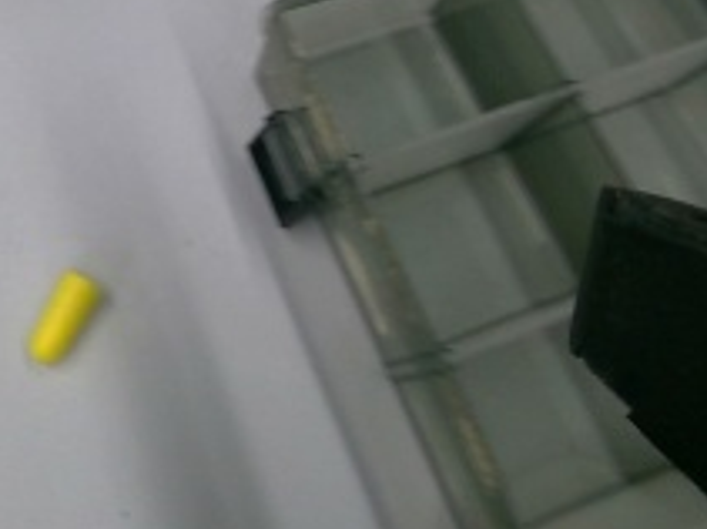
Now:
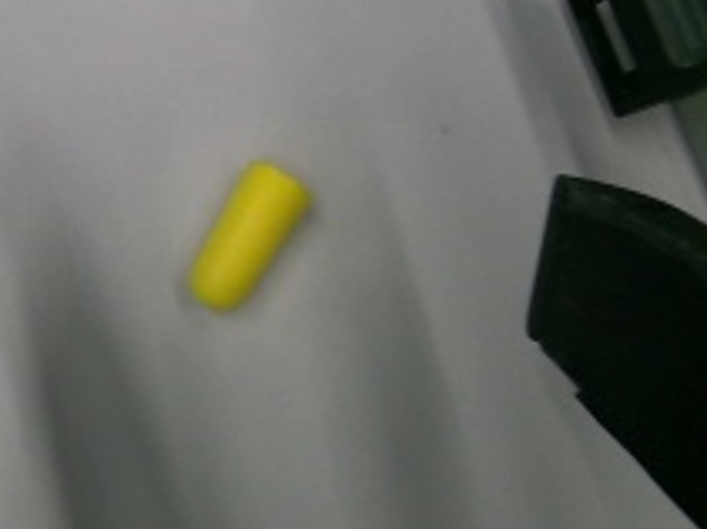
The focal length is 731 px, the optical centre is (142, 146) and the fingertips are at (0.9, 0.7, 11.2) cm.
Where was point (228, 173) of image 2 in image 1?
[50, 277]
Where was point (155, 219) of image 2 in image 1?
[4, 308]
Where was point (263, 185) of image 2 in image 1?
[71, 285]
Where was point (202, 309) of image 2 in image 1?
[38, 365]
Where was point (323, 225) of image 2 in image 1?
[114, 309]
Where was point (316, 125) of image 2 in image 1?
[107, 244]
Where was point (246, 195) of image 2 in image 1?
[61, 291]
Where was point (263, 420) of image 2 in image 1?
[80, 435]
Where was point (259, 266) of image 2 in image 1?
[72, 336]
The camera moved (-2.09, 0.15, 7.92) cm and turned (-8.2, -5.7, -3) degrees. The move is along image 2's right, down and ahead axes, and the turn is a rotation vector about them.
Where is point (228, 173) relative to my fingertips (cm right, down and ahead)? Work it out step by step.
In image 1: (50, 277)
Lens distortion: small
With the camera's turn undone = (50, 277) rotated by (8.2, 5.7, 3) degrees = (120, 167)
Shift in x = 120 - 228 = -108 px
Pixels from centre = 120 - 142 = -22 px
Depth = (focal length * move right - pixels from centre * move ahead) / shift = (731 * (-2.09) - (-22) * 7.92) / (-108) = (-1527.79 - (-174.24)) / (-108) = -1353.55 / (-108) = 12.5 cm
Right of the camera = (x - centre x) * depth / focal length = (228 - 142) * 12.5 / 731 = 1.5 cm
Down from the camera = (y - centre y) * depth / focal length = (173 - 146) * 12.5 / 731 = 0.5 cm
Offset = (right, down, depth) - fingertips = (1.5, 0.5, 12.5) - (0.9, 0.7, 11.2) = (0.6, -0.2, 1.3) cm
Between the fingers? maybe
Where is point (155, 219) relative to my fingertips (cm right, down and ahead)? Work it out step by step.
In image 1: (4, 308)
Lens distortion: small
With the camera's turn undone = (4, 308) rotated by (8.2, 5.7, 3) degrees = (75, 194)
Shift in x = 75 - 155 = -80 px
Pixels from centre = 75 - 142 = -67 px
Depth = (focal length * move right - pixels from centre * move ahead) / shift = (731 * (-2.09) - (-67) * 7.92) / (-80) = (-1527.79 - (-530.64)) / (-80) = -997.15 / (-80) = 12.5 cm
Right of the camera = (x - centre x) * depth / focal length = (155 - 142) * 12.5 / 731 = 0.2 cm
Down from the camera = (y - centre y) * depth / focal length = (219 - 146) * 12.5 / 731 = 1.2 cm
Offset = (right, down, depth) - fingertips = (0.2, 1.2, 12.5) - (0.9, 0.7, 11.2) = (-0.7, 0.5, 1.3) cm
Between the fingers? maybe
